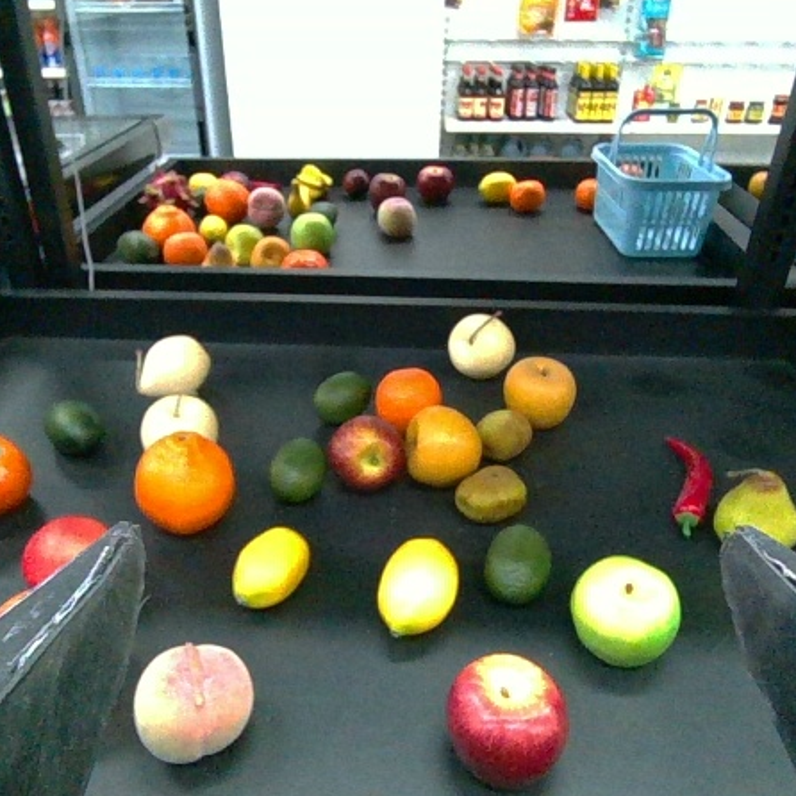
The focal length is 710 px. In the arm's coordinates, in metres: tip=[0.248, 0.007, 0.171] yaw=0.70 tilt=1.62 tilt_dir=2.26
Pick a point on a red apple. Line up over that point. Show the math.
Red apple: at (507, 721)
Going straight down, the gripper lands: below the image
Error right in the image ≈ 0.073 m
Error up in the image ≈ 0.238 m
Image right, in the arm's axes = (cos(yaw), sin(yaw)) = (cos(0.70), sin(0.70)) = (0.765, 0.644)
Image up, in the arm's axes = (-sin(yaw), cos(yaw)) = (-0.644, 0.765)
Move = error right × image right + error up × image up = 0.073 × (0.765, 0.644) + 0.238 × (-0.644, 0.765) = (-0.097, 0.229) m
New position = tip + move = (0.248, 0.007) + (-0.097, 0.229) = (0.151, 0.236) m
Length of the move = √((-0.097)² + 0.229²) = 0.249 m
Lined up before moving (within 0.02 m)? 0.249 ≥ 0.02, so no
